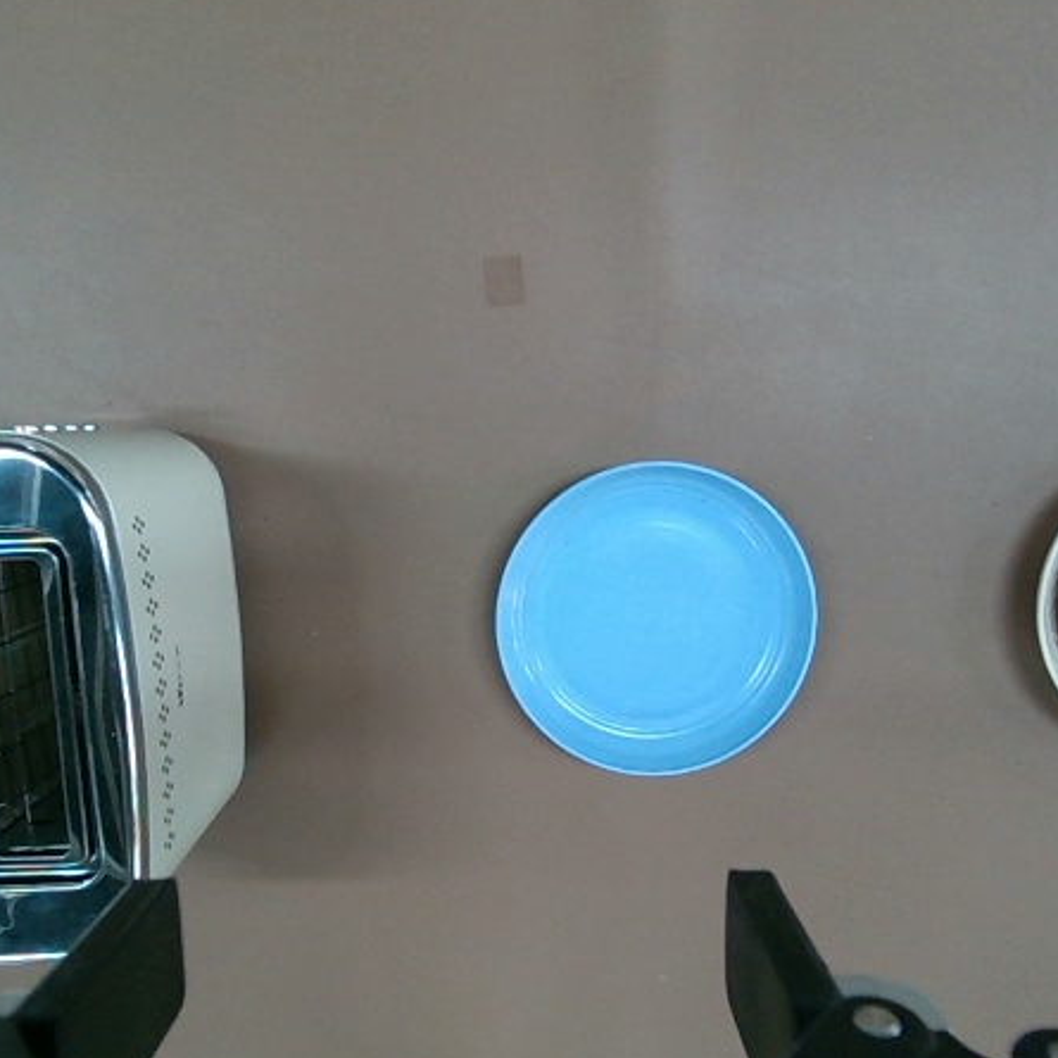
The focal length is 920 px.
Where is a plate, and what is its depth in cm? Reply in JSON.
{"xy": [657, 607], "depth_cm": 58.4}
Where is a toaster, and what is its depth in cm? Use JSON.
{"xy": [65, 548], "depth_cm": 40.0}
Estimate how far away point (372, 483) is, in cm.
57.7
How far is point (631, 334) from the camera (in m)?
0.565
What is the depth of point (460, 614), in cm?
59.0
